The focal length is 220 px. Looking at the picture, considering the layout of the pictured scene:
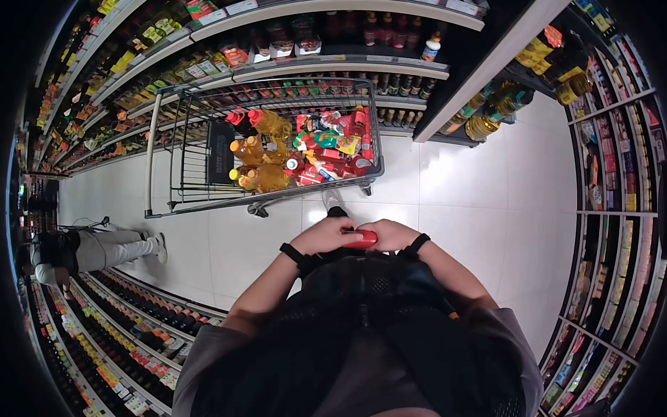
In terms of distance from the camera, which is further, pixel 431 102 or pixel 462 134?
pixel 462 134

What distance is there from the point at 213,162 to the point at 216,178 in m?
0.068

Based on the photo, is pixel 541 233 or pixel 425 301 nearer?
pixel 425 301

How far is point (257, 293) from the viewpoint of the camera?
0.399m

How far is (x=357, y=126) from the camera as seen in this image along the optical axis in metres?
0.814

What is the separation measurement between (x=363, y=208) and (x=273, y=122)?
0.846m

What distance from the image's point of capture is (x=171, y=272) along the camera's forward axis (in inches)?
74.39

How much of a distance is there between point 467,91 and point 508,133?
1.223 metres

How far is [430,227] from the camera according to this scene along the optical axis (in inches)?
55.62

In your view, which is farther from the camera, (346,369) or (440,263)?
(440,263)

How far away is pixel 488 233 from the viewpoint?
1.377 meters

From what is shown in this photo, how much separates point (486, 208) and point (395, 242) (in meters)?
1.364

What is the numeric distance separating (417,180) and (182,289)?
8.265ft

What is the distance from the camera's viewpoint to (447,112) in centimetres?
91.2

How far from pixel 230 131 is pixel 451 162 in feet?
4.747

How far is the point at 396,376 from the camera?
0.162 m

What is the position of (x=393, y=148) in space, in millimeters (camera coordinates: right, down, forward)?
(416, -413, 1451)

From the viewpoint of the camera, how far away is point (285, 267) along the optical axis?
424 mm

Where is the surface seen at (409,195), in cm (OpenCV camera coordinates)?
(51.9, -8.8, 145.2)

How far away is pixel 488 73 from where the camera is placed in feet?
1.644

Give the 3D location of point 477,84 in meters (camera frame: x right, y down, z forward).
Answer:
(0.530, -0.467, 0.596)

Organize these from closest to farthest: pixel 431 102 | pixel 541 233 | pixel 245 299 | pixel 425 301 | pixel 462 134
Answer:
1. pixel 425 301
2. pixel 245 299
3. pixel 431 102
4. pixel 462 134
5. pixel 541 233

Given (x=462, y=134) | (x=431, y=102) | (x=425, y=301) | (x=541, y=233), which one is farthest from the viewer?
(x=541, y=233)
